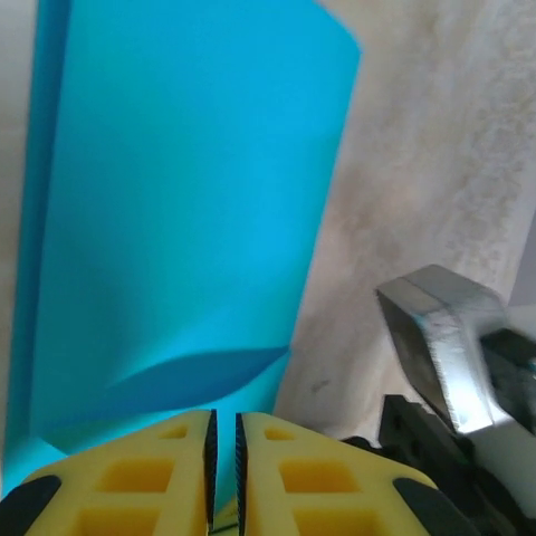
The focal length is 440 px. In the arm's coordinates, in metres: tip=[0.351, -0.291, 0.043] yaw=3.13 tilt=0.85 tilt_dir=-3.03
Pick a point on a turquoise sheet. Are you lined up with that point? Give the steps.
Turquoise sheet: at (188, 161)
Where the gripper would land if it went straight down: (148, 382)
Gap right in the picture ~ 0.014 m
Gap up in the picture ~ 0.053 m
Picture right, in the arm's axes = (cos(yaw), sin(yaw)) = (cos(3.13), sin(3.13)) = (-1.000, 0.012)
Picture up, in the arm's axes = (-sin(yaw), cos(yaw)) = (-0.012, -1.000)
Move = gap right * picture right + gap up * picture up = 0.014 * (-1.000, 0.012) + 0.053 * (-0.012, -1.000) = (-0.015, -0.053) m
Target = tip + move = (0.351, -0.291) + (-0.015, -0.053) = (0.336, -0.344) m
Length of the move = sqrt((-0.015)**2 + (-0.053)**2) = 0.055 m
Lined up (within 0.02 m)? 0.055 >= 0.02, so no
